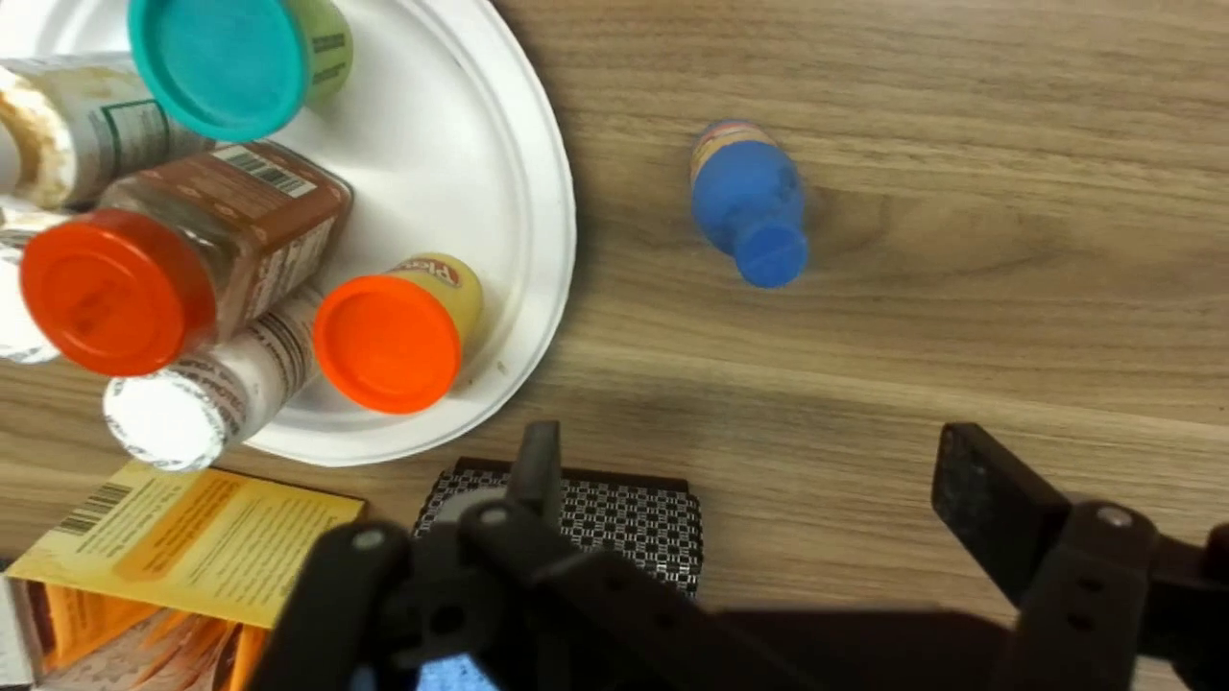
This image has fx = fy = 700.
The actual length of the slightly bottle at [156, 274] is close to 4 inches.
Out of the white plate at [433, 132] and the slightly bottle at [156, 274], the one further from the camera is the white plate.
